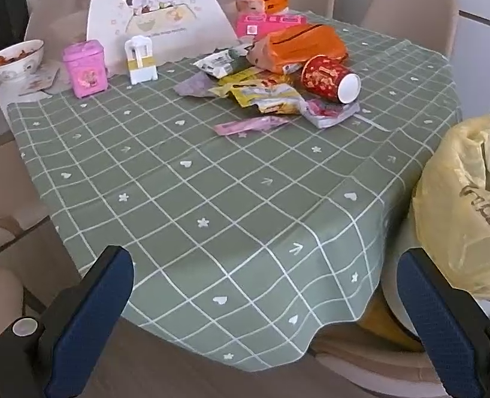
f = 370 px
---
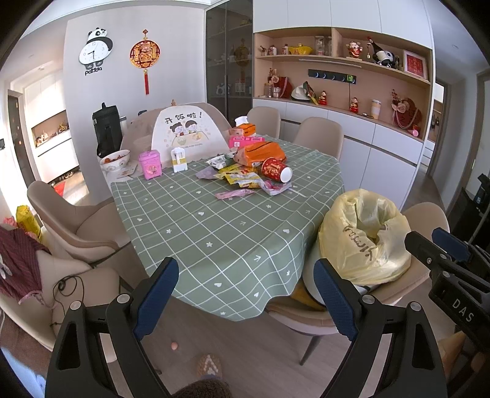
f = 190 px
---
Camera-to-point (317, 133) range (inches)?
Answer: approx. 48.5 inches
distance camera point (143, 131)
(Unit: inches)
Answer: approx. 30.2 inches
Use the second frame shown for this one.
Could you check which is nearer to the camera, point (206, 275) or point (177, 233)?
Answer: point (206, 275)
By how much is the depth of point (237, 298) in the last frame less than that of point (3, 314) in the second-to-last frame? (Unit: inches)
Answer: 11.5 inches
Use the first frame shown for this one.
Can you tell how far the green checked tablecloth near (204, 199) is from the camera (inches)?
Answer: approx. 17.2 inches
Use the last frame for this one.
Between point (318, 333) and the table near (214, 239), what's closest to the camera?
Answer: the table near (214, 239)
